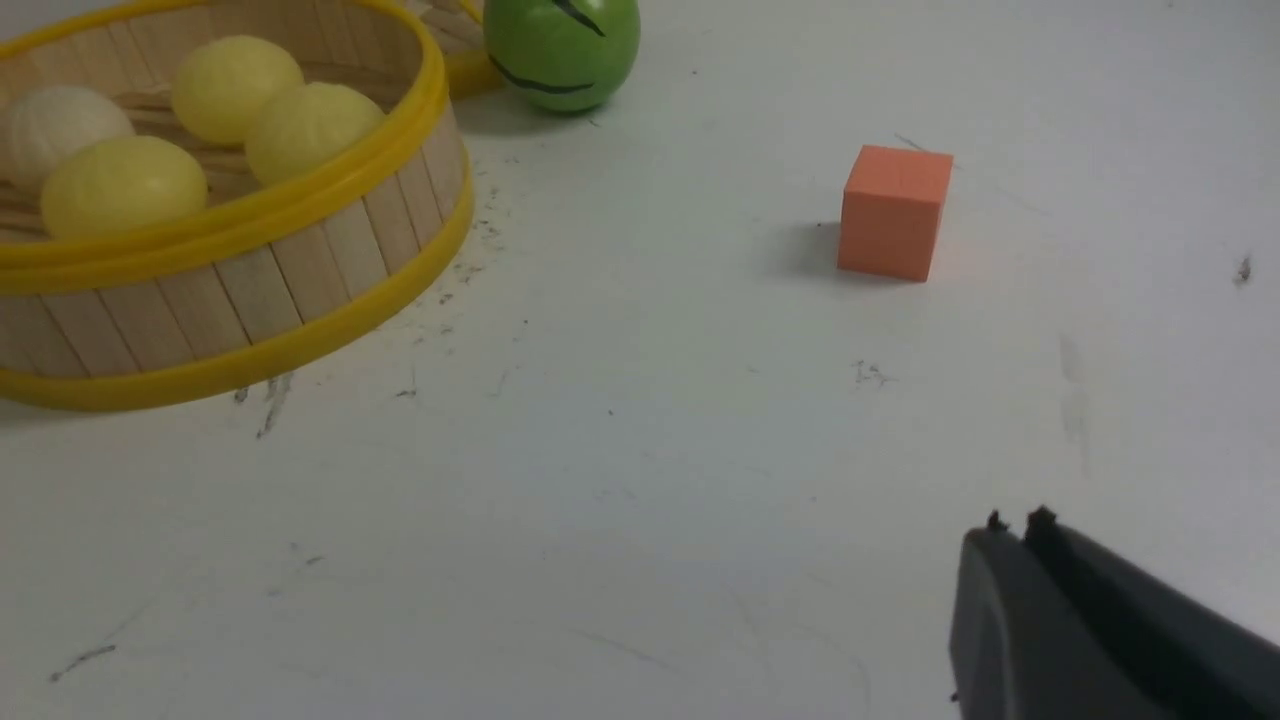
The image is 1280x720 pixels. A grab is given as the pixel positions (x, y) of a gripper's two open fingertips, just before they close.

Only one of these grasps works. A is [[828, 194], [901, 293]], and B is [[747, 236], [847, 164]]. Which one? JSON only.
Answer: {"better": "A", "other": "misses"}

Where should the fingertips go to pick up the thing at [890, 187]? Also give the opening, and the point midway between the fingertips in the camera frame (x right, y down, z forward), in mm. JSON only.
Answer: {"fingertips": [[816, 226], [969, 244]], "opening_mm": 57, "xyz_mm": [89, -54, 350]}

